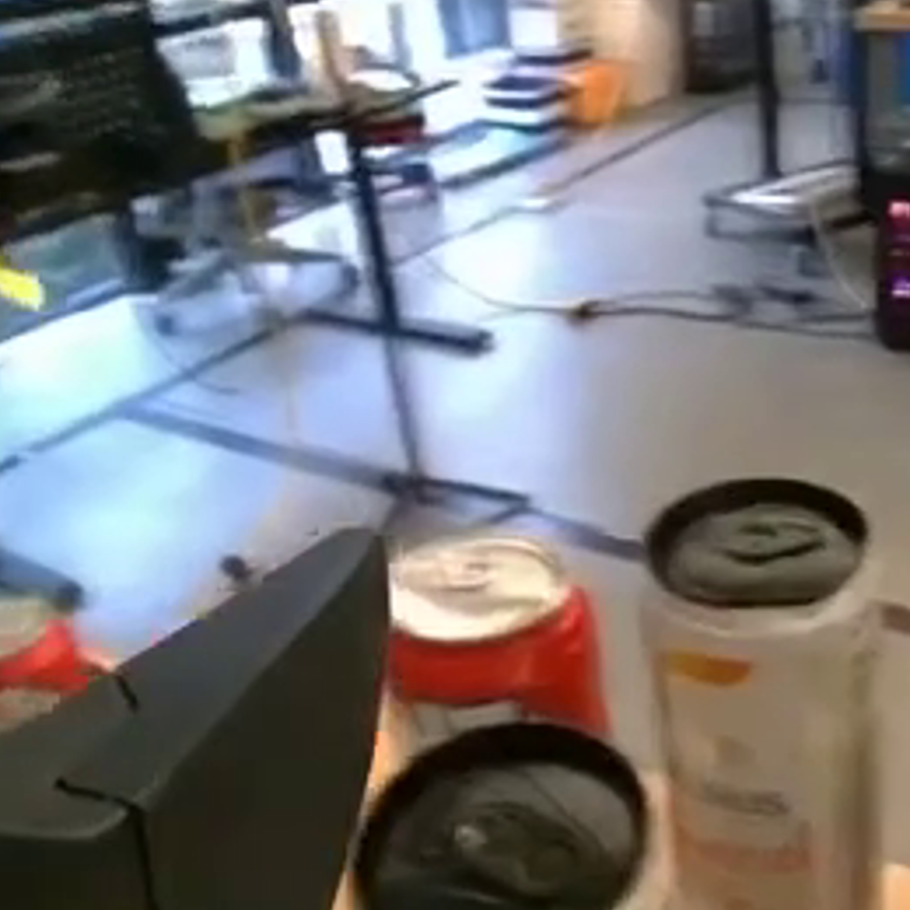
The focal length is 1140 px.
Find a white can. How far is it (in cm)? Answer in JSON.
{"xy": [757, 544], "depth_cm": 26.8}
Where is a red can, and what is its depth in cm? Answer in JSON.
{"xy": [495, 628], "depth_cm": 30.5}
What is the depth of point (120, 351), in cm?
363.3
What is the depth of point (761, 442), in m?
2.71
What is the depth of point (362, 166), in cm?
307.9
